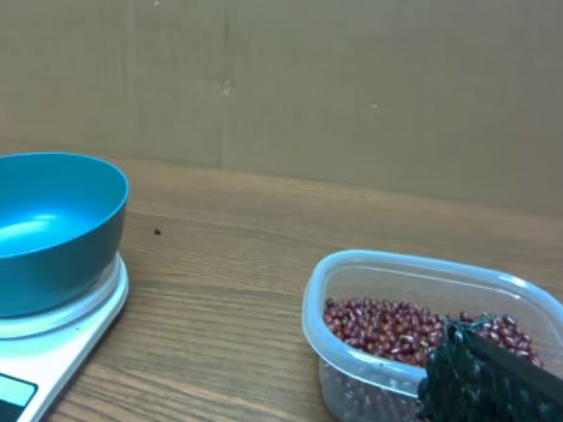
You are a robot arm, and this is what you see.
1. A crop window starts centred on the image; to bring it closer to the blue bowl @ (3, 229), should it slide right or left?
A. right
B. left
B
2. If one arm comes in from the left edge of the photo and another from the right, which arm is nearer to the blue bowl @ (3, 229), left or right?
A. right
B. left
B
